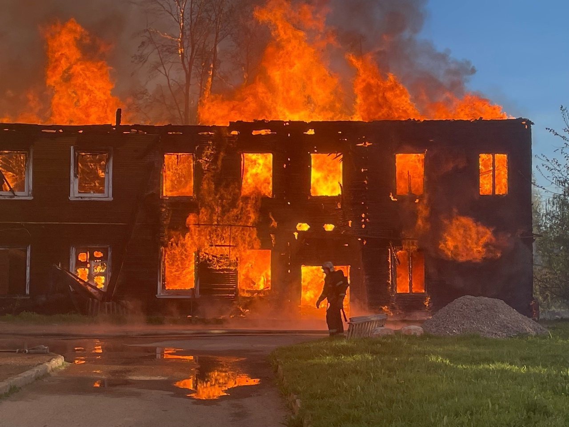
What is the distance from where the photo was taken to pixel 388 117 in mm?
34031

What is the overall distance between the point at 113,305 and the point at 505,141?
16153 mm

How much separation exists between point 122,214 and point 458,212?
13.0 m

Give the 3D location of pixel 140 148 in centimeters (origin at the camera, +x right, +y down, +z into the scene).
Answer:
(-556, -250, 3073)

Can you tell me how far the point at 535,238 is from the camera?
1244 inches

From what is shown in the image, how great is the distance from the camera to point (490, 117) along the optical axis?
32500 mm

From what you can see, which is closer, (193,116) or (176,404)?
(176,404)

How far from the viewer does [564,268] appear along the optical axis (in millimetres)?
30797

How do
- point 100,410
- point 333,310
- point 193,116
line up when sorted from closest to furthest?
point 100,410 < point 333,310 < point 193,116

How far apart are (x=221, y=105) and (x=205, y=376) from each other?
2391 centimetres

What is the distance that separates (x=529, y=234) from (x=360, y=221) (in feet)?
21.5

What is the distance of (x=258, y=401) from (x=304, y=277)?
67.5 ft

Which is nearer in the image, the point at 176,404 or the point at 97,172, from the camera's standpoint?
the point at 176,404

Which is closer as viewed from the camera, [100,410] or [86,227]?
[100,410]

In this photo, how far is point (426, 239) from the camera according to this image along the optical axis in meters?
30.8

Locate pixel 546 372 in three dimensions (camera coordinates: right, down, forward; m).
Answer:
(3.97, 2.41, 12.08)

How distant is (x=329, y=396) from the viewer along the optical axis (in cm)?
1004

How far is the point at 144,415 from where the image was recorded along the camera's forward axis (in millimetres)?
9812

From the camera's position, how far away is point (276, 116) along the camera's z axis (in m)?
34.0

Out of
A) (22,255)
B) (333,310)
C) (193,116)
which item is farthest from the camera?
(193,116)

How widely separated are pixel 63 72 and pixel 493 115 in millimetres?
20350

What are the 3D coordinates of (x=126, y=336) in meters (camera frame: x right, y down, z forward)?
(-4.57, 3.57, 23.00)

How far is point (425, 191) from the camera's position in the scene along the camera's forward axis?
3098 cm
